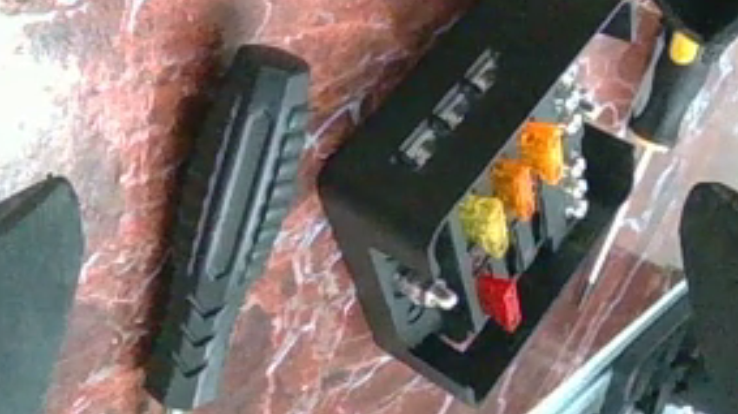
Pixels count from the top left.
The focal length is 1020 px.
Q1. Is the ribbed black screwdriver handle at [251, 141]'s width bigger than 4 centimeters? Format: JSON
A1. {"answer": false}

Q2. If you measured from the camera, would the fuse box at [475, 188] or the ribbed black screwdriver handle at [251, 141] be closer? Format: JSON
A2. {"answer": "ribbed black screwdriver handle"}

